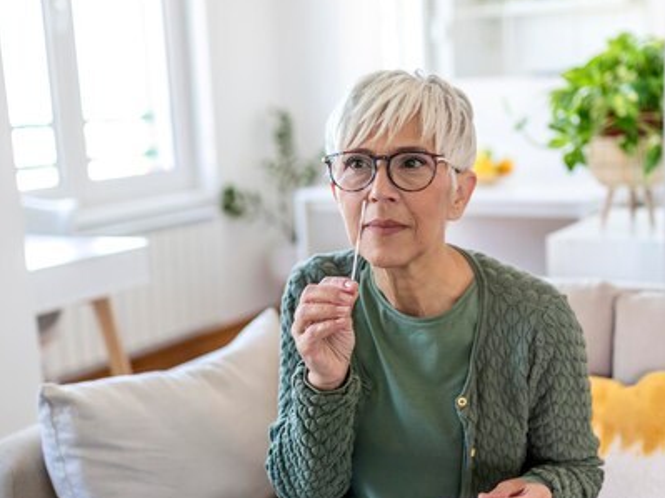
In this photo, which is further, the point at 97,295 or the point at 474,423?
the point at 97,295

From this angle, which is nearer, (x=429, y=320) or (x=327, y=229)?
(x=429, y=320)

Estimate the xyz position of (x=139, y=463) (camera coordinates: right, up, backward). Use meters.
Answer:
(-0.31, -0.35, -1.59)

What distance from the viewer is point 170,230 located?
3968 mm

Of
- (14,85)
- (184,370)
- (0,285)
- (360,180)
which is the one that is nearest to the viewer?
(360,180)

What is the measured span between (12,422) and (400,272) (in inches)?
48.2

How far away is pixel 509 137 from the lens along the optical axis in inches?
165

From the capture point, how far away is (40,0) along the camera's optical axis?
350 cm

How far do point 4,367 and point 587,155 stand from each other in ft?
5.01

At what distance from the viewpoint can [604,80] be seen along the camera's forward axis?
2.49 m

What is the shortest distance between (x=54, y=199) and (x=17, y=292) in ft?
4.76

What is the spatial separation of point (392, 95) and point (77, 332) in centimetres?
252

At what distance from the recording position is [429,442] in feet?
4.35

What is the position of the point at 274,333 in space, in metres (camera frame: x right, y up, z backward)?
(-0.11, -0.17, -1.95)

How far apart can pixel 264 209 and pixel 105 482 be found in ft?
9.88

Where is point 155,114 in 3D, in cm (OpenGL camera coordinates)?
(-73, 55, -411)

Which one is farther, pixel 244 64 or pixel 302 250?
pixel 244 64

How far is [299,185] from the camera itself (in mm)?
4558

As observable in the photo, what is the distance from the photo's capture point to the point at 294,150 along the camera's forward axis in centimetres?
465

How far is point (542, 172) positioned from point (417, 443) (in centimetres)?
296

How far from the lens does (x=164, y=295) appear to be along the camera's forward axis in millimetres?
3938

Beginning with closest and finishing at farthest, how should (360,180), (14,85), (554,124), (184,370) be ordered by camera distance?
(360,180)
(184,370)
(554,124)
(14,85)

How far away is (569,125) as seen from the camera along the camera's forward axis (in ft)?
8.43
